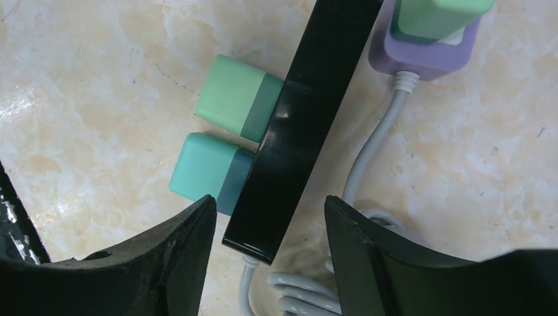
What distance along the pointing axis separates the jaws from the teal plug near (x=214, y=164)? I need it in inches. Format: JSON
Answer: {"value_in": 1}
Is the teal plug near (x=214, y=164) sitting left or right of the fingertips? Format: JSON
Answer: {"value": "left"}
